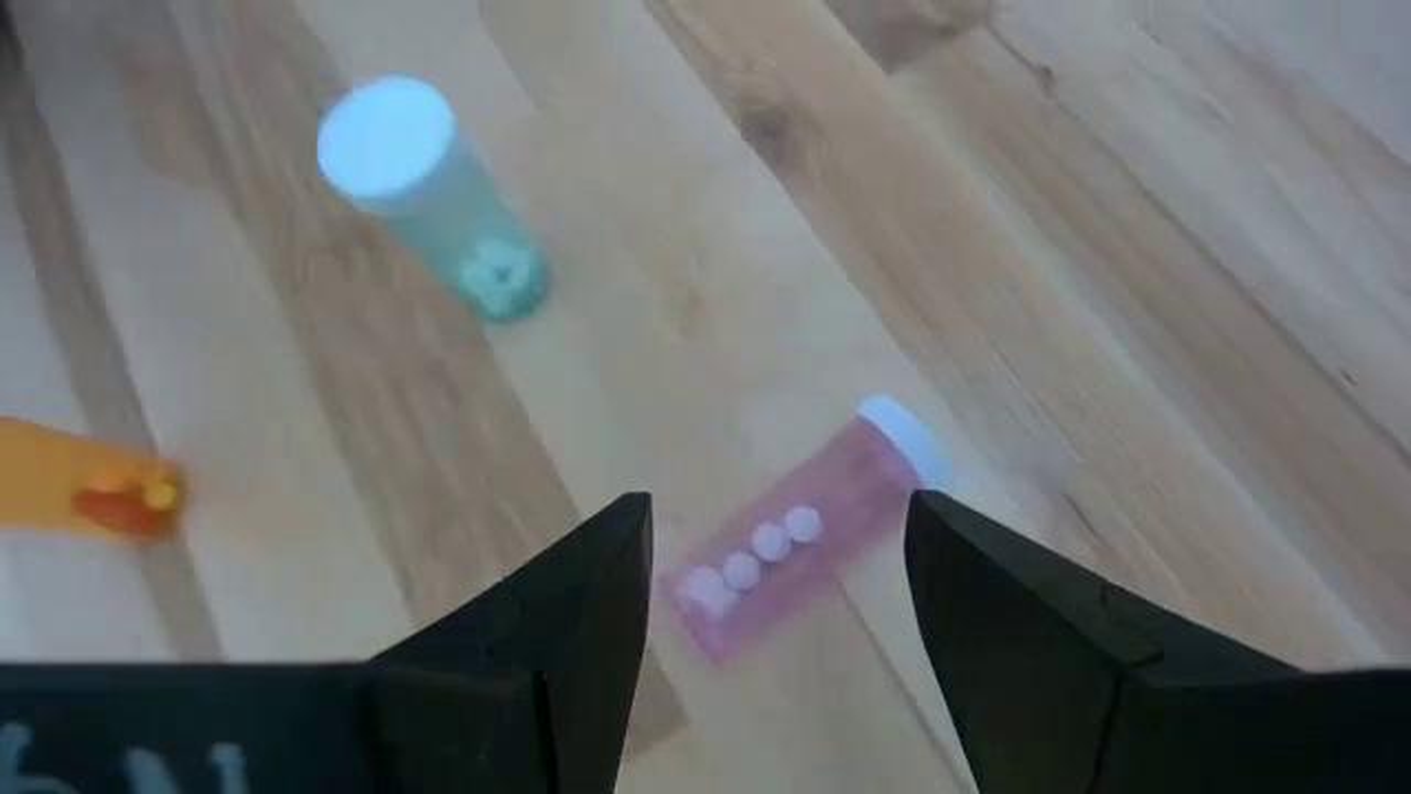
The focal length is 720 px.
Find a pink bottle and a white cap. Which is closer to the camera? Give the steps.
Pink bottle: pixel (777, 554), depth ≈ 16.1 cm
White cap: pixel (389, 142), depth ≈ 13.1 cm
Comparison: 13.1 < 16.1
Closer to the camera: white cap
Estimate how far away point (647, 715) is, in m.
0.16
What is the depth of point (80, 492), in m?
0.16
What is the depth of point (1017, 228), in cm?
18.0
